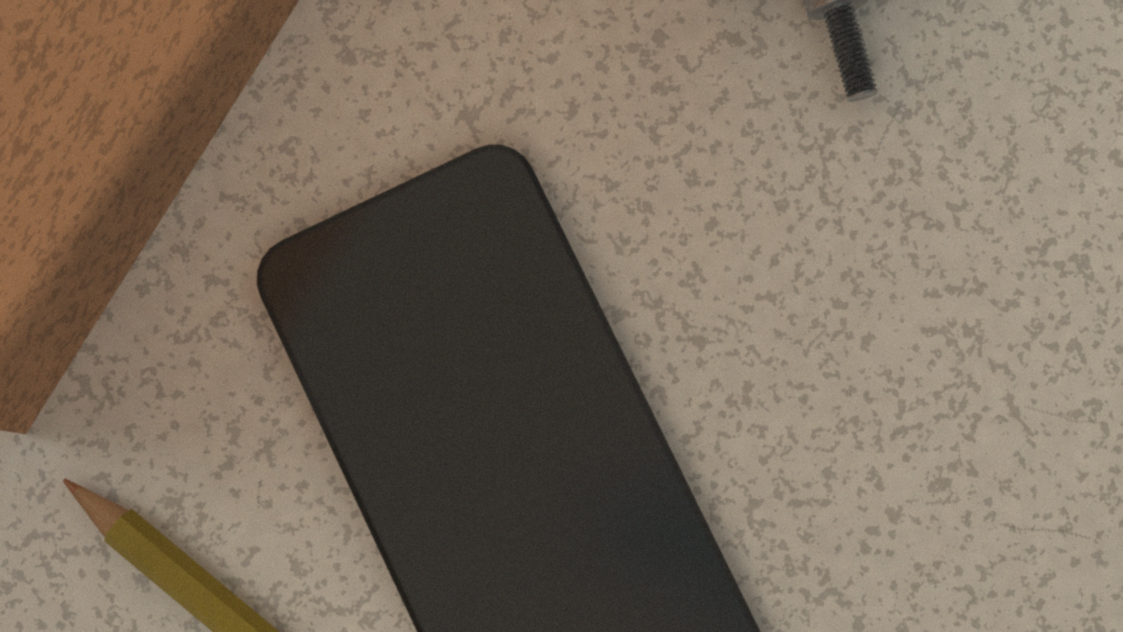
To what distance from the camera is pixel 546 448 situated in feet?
1.29

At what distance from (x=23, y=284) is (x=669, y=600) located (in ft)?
0.53

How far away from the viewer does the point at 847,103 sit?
414 mm

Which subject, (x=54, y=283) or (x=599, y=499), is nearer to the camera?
(x=54, y=283)

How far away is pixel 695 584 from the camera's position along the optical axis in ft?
1.28

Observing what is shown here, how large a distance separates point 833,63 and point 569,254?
0.08 metres

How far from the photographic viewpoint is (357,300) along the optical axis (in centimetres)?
39.9

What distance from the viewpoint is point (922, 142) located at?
41.3 cm

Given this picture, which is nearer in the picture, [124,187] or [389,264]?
[124,187]

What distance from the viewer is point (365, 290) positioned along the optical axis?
39.9 centimetres

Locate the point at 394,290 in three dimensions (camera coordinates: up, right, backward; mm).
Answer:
(6, -40, -399)

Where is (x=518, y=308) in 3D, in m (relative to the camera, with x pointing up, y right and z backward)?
(0.002, -0.010, -0.399)

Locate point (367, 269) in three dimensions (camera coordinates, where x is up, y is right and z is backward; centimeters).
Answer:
(1.1, -4.7, -40.0)

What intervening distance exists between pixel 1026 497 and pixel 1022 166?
8.1cm

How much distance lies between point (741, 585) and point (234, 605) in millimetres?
120

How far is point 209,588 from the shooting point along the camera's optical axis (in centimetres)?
39.0

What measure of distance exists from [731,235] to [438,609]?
4.51 inches

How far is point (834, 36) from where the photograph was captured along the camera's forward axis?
40.7 centimetres

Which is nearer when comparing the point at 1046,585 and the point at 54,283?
the point at 54,283

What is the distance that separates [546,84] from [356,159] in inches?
1.98

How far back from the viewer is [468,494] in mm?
393
